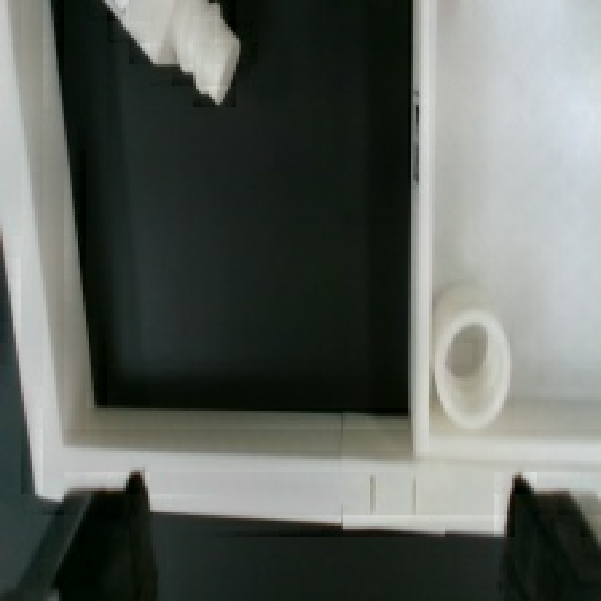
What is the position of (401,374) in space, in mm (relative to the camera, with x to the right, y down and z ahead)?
(53, 24, 232)

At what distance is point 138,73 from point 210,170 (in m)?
0.047

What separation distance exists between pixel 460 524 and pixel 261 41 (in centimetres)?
16.7

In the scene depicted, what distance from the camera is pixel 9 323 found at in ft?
0.836

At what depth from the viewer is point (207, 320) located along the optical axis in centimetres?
24.1

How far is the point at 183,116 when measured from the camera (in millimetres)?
224

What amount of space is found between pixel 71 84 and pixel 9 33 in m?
0.035

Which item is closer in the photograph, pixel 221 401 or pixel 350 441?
pixel 350 441

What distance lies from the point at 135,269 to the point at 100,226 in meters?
0.023

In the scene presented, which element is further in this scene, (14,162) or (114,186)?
(114,186)

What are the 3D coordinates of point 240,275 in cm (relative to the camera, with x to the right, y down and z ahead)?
(-3.6, -0.6, 23.4)

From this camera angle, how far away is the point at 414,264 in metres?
0.204

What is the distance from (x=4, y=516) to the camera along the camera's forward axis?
11.02 inches

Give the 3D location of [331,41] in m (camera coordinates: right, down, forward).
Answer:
(0.013, -0.070, 0.209)

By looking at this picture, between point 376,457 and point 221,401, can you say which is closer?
point 376,457

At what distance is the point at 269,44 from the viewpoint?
213mm

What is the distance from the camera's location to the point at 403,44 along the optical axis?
205mm

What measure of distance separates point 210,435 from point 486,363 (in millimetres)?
147

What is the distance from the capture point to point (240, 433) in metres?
0.235

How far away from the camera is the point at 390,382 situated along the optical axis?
0.234 m

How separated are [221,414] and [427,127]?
0.145m
